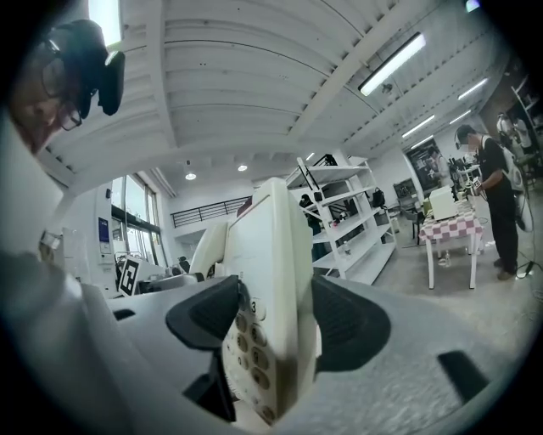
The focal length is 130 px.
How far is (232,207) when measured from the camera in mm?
7521

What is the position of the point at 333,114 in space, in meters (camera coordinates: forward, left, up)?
(1.909, -1.135, 1.861)

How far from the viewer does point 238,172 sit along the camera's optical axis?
7.76 metres

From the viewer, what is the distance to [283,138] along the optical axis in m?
2.15

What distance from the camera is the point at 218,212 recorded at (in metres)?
7.15

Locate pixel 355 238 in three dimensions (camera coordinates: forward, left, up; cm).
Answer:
(221.7, -160.9, -47.8)

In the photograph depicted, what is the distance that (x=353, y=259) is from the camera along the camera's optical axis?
1327 millimetres

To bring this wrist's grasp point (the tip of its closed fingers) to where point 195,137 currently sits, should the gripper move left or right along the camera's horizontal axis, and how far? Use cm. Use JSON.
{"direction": "left", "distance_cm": 109.0}

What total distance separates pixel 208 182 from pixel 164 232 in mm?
3732

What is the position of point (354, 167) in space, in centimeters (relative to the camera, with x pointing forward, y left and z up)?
(193.6, -142.3, 79.8)

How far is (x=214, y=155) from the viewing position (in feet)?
5.82

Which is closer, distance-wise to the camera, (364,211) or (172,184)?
(364,211)

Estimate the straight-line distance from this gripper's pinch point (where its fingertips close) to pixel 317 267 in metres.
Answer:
1.70

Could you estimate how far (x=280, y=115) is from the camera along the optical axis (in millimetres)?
1724

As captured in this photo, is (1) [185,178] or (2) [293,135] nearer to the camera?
(2) [293,135]

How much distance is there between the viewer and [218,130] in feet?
5.27

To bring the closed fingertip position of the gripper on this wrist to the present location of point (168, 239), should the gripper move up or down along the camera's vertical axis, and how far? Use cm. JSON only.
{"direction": "down", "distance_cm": 114.6}

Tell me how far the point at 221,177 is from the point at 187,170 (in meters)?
2.04

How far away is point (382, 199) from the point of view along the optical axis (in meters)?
2.01

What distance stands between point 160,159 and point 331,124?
10.066 feet

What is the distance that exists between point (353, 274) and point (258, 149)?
2577mm

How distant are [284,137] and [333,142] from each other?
1.52 m

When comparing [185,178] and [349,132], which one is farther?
[185,178]

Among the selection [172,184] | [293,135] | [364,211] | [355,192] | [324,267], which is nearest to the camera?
[324,267]

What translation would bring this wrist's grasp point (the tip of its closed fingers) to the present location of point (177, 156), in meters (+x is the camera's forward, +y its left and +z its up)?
(1.358, 1.314, 0.849)

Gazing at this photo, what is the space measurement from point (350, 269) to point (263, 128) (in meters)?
2.81

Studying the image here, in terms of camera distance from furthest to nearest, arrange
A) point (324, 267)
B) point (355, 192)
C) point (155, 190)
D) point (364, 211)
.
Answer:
point (155, 190) > point (364, 211) > point (355, 192) > point (324, 267)
